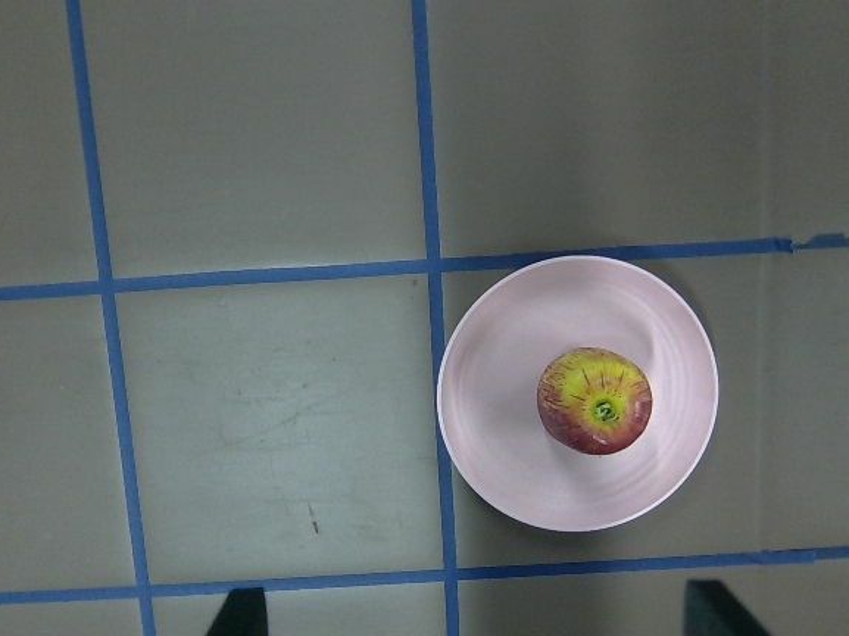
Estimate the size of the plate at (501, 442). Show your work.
Physical size ≈ 19.9 cm
Opposite edges: (437, 394), (717, 394)
Size in the image = 717 - 437 = 280 px
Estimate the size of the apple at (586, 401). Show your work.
Physical size ≈ 7.2 cm
Opposite edges: (537, 401), (651, 401)
Size in the image = 651 - 537 = 114 px
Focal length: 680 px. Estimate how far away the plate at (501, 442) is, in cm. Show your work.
Depth = focal length × physical size / size in the image = 680 × 19.9 / 280 = 48.3 cm
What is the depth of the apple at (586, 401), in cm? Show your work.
Depth = focal length × physical size / size in the image = 680 × 7.2 / 114 = 42.9 cm
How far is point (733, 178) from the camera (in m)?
0.486
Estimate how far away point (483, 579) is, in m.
0.532
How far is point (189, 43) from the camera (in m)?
0.475
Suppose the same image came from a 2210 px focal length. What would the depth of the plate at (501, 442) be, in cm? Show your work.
Depth = focal length × physical size / size in the image = 2210 × 19.9 / 280 = 157.1 cm
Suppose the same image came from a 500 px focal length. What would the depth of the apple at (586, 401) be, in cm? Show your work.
Depth = focal length × physical size / size in the image = 500 × 7.2 / 114 = 31.6 cm
